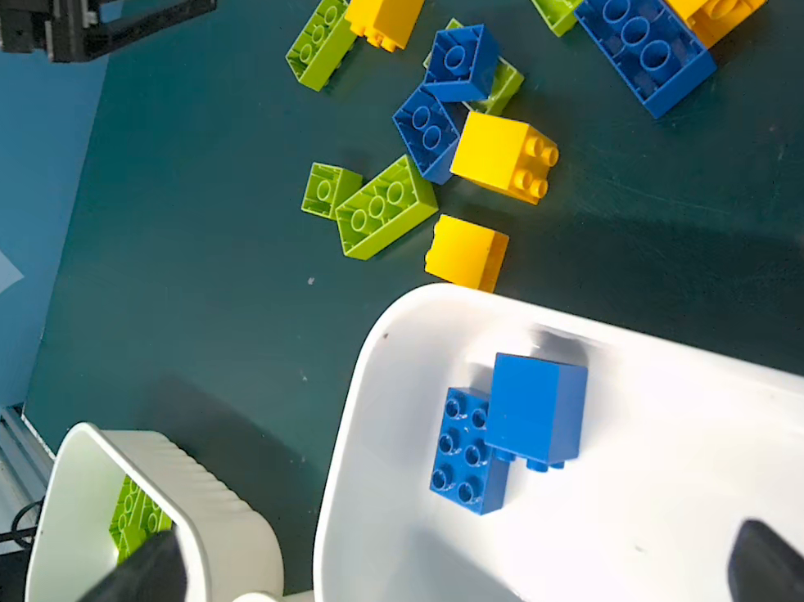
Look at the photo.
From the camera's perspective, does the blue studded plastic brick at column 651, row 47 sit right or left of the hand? right
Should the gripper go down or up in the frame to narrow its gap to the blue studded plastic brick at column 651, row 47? up
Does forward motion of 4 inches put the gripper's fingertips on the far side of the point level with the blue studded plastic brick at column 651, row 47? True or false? false
